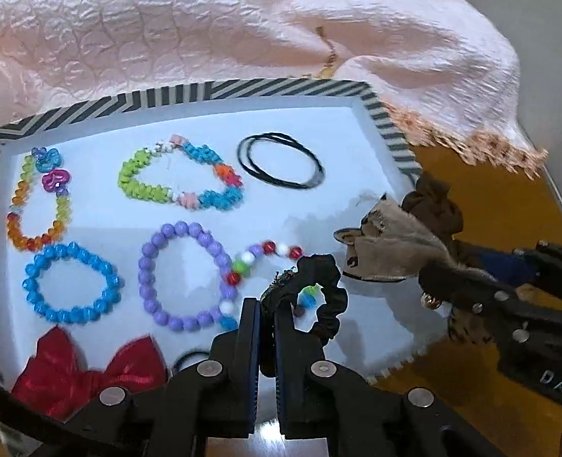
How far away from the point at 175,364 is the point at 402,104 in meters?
0.340

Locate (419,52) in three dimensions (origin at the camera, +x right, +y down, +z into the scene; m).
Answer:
(0.150, -0.187, 0.273)

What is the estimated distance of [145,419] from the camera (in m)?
0.058

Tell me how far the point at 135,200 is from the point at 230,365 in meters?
0.157

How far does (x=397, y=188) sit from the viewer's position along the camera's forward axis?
260 mm

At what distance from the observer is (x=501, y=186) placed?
0.337m

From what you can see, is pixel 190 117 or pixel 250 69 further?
pixel 250 69

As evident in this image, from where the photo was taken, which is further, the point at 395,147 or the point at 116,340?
the point at 395,147

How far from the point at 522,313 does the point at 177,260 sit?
0.192m

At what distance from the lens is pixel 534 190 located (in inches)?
14.52

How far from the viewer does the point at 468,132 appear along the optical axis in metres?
0.328

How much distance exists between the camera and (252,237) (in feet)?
0.697

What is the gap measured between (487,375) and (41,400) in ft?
1.127

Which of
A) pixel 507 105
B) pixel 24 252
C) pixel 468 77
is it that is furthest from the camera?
pixel 507 105

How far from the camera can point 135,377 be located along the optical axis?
14.7 centimetres

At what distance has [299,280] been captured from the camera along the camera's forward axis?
12.5cm

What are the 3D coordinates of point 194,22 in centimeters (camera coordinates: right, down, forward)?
(-6.7, -16.4, 20.2)

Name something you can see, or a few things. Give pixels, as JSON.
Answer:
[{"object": "black scrunchie", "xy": [327, 290]}, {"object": "mixed red-white-green bead bracelet", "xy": [268, 248]}]
